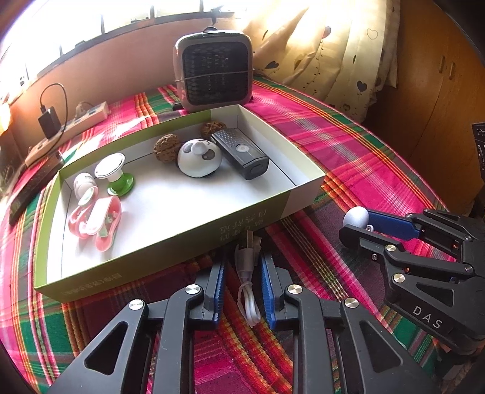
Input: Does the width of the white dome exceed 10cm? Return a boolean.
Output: false
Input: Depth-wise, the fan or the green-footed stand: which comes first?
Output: green-footed stand
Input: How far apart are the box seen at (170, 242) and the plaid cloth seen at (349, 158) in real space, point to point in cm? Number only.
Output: 22.6
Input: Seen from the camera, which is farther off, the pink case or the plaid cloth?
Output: plaid cloth
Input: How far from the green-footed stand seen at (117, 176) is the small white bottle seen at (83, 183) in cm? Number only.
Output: 4.2
